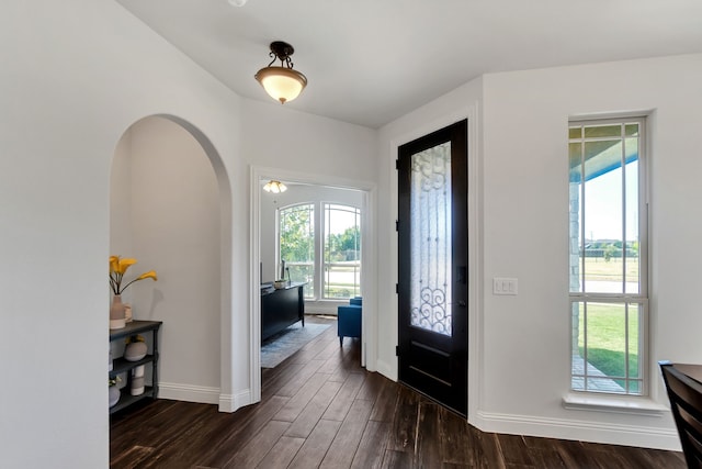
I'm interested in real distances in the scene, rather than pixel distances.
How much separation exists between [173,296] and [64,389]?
154 cm

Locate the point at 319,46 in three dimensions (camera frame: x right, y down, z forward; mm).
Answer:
(-209, -1257, 2232)

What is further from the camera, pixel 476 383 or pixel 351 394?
pixel 351 394

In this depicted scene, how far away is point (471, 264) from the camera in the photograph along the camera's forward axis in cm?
269

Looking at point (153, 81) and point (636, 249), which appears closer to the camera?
point (153, 81)

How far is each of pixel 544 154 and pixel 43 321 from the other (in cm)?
315

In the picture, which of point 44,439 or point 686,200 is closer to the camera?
point 44,439

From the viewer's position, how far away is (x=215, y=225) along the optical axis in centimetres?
296

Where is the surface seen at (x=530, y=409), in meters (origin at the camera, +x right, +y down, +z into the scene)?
(1.34, 1.31, 2.50)

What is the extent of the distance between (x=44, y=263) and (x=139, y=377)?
1.92 meters

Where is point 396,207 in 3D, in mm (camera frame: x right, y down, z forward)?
(488, -294, 3574)

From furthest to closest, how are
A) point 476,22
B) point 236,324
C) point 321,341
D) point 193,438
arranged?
point 321,341
point 236,324
point 193,438
point 476,22

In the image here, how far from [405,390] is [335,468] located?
52.9 inches

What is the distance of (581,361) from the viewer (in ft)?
8.42

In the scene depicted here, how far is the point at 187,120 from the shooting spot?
2.38 metres

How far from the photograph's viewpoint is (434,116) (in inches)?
121

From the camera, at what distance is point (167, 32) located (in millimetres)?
2094

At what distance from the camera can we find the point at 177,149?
9.95ft

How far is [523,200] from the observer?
254cm

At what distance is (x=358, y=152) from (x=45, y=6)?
268 centimetres

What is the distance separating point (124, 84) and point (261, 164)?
1327 millimetres

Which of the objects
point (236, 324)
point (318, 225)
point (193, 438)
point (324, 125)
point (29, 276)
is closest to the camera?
point (29, 276)

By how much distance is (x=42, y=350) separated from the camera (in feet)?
4.75
